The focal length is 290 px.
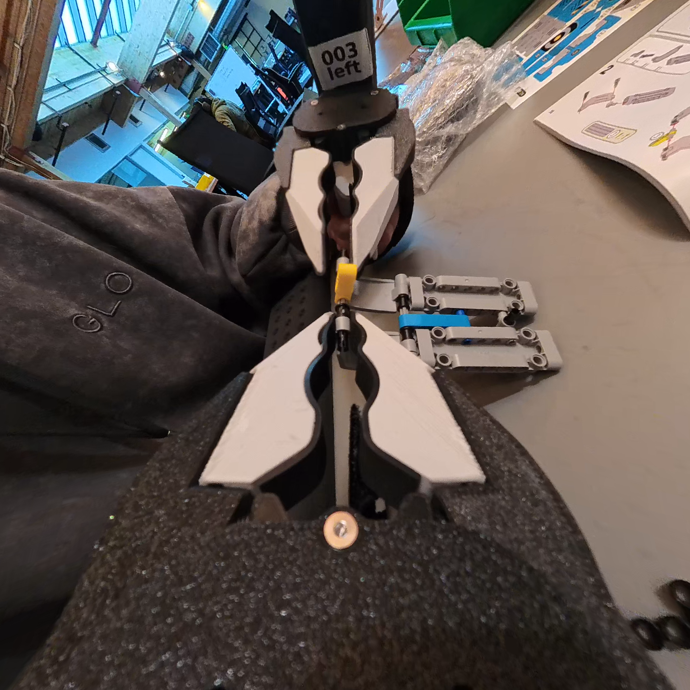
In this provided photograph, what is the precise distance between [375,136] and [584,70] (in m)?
0.193

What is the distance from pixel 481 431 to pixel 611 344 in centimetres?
11.8

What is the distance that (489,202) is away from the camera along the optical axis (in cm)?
23.9

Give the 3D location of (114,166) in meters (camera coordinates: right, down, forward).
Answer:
(-3.886, -3.003, 4.872)

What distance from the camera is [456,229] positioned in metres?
0.251

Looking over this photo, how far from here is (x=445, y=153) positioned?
0.298m

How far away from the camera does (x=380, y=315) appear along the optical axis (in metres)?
0.267

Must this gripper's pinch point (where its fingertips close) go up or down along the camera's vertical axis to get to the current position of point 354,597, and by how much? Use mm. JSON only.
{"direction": "down", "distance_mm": 53}

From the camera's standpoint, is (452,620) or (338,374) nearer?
(452,620)

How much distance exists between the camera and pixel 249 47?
451.0 cm

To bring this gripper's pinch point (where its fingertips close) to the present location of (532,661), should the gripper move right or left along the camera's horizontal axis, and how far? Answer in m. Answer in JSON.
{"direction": "right", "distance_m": 0.026}

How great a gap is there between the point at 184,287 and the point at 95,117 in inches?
274.06

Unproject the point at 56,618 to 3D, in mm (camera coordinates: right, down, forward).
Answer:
(-179, 170, 180)

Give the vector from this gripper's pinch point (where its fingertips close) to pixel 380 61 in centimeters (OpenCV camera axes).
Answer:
(8.3, -63.8, 51.5)

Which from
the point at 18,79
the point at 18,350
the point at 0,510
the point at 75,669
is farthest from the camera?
the point at 18,79

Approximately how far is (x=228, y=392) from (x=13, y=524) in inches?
8.27

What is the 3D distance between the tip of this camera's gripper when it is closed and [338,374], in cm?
12.6

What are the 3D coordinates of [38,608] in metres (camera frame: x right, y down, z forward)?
(-0.182, 0.156, 0.172)

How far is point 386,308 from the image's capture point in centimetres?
16.2

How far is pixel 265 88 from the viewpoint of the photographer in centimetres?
407.0

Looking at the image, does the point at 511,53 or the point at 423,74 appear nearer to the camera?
the point at 511,53

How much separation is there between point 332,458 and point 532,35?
468 mm

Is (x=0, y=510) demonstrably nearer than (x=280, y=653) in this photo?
No

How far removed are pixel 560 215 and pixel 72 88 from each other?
22.548 feet

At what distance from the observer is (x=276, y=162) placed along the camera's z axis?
0.627ft

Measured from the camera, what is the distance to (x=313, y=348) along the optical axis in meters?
0.106

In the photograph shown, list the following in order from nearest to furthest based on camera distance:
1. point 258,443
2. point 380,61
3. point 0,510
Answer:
point 258,443
point 0,510
point 380,61
